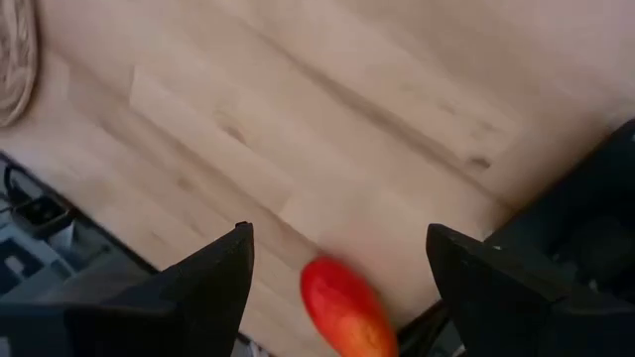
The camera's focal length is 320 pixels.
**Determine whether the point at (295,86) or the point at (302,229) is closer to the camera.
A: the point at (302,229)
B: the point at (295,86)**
B

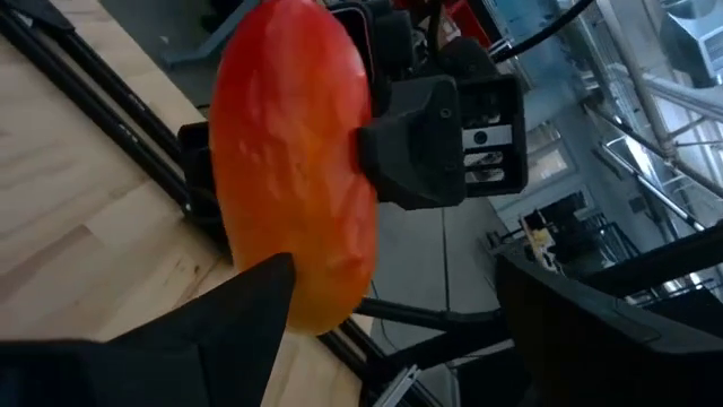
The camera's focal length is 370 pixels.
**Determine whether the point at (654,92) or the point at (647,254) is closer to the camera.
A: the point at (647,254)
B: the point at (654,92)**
A

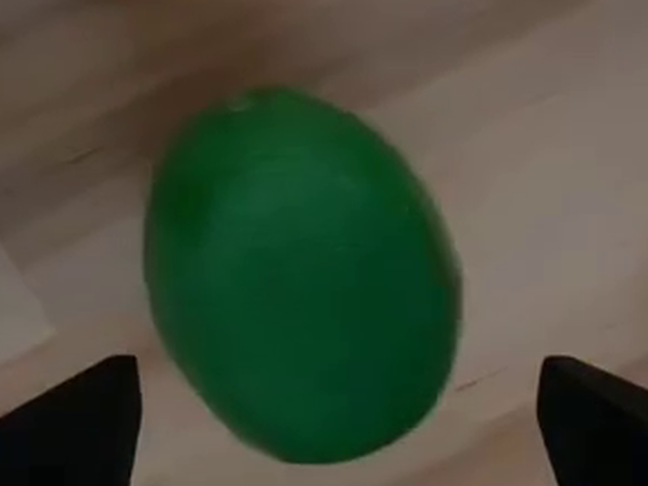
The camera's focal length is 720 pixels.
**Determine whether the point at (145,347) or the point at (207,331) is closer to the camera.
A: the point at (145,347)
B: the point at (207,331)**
B

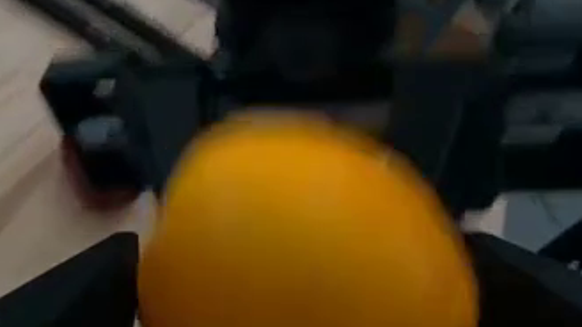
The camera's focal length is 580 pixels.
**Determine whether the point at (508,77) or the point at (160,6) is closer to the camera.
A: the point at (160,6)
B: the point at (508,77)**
B

